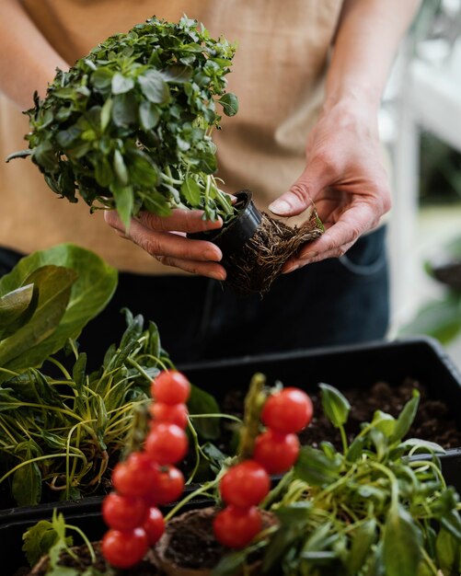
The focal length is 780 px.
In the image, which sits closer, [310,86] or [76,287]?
[76,287]

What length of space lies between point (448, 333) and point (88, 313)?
1357 millimetres

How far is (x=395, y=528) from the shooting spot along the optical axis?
1.76 feet

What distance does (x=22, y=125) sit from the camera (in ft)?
3.83

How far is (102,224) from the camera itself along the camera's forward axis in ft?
3.77

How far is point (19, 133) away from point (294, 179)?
42cm

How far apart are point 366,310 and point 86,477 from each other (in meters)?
0.63

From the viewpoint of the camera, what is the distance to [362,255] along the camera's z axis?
1.26 meters

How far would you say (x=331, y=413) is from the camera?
68cm

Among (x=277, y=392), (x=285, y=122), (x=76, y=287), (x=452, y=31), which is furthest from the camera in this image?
(x=452, y=31)

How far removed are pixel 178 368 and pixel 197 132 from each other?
1.32 feet

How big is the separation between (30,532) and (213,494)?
0.57ft

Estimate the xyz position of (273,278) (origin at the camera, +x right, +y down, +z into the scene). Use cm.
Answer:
(5, -1, 89)

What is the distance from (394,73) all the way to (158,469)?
1.82 metres

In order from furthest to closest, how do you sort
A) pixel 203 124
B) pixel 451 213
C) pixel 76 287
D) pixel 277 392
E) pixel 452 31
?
pixel 451 213
pixel 452 31
pixel 76 287
pixel 203 124
pixel 277 392

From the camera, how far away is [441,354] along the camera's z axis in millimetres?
1083

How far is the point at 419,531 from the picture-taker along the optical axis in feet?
1.80

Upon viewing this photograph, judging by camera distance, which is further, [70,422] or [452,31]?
[452,31]

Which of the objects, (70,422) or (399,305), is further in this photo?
(399,305)

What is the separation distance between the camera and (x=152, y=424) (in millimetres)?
547

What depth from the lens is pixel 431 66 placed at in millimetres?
2053

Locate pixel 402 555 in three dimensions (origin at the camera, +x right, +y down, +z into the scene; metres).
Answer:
(0.12, 0.18, 0.53)

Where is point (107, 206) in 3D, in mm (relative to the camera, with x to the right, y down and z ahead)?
(-125, -83, 788)
